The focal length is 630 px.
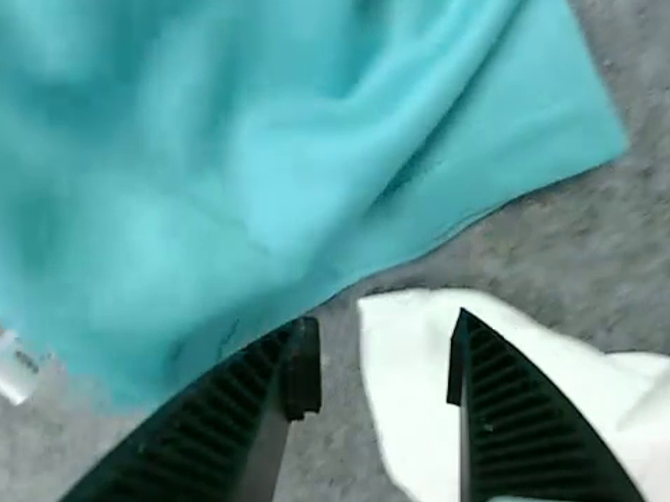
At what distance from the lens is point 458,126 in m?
0.146

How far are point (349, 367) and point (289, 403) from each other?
62mm

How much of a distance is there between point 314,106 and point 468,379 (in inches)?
2.49

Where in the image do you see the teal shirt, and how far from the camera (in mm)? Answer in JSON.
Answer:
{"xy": [233, 99], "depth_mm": 131}

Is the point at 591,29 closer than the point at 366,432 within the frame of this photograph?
Yes

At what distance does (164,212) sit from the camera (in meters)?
0.135

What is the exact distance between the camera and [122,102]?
0.426ft

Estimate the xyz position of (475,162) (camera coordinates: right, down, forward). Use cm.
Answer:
(3.3, -2.1, 15.1)

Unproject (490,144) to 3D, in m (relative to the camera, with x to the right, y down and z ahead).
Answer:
(0.037, -0.025, 0.149)

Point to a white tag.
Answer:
[13, 364]

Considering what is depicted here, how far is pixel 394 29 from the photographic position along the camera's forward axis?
0.134m

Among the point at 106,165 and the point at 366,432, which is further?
the point at 366,432

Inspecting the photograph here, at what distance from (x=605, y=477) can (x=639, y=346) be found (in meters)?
0.104

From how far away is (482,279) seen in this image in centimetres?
16.9

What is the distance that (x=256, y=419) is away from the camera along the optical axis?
0.337 ft

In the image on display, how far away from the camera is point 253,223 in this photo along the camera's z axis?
0.446 ft

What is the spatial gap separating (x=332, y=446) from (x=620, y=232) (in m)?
0.101

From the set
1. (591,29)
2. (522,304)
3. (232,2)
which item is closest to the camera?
(232,2)

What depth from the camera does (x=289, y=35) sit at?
0.126 meters
